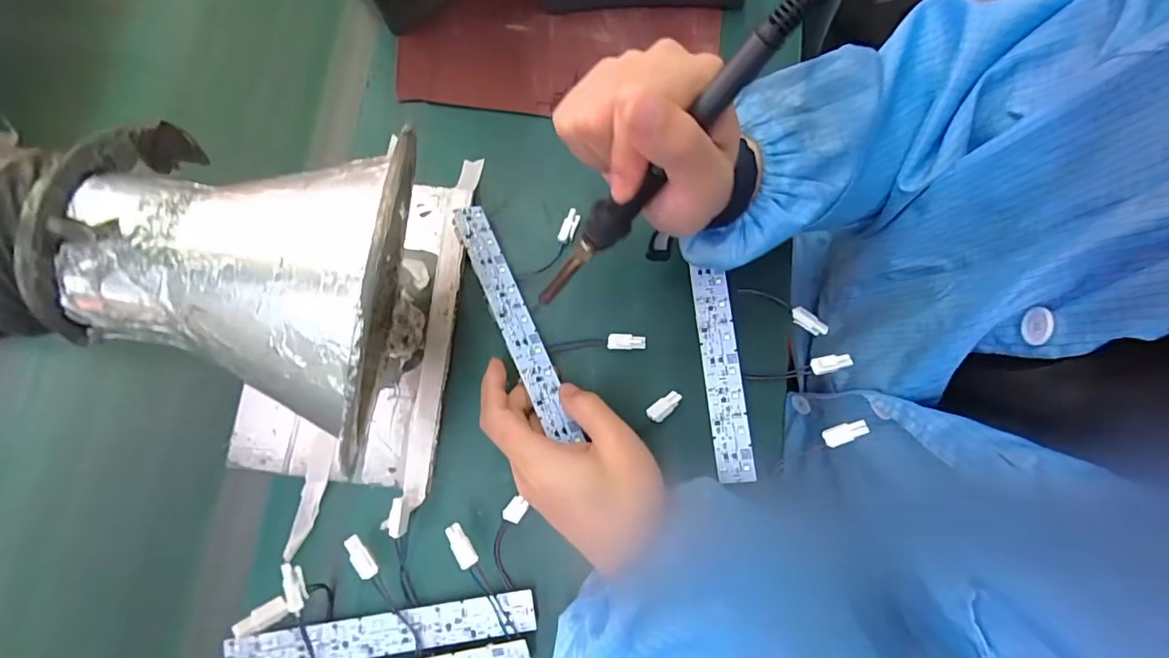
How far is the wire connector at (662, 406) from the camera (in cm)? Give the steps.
Endpoints: (649, 419), (681, 394)
Actual size: about 2.7 cm
Size in the image = sqrt((681 - 649)^2 + (419 - 394)^2) = 41 px
Focal length: about 500 px
Depth = focal length * actual size / size in the image = 500 * 2.7 / 41 = 32.9 cm
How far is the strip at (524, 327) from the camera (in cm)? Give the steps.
Endpoints: (463, 207), (567, 442)
Actual size: about 17.4 cm
Size in the image = sqrt((567 - 463)^2 + (442 - 207)^2) = 257 px
Depth = focal length * actual size / size in the image = 500 * 17.4 / 257 = 33.9 cm
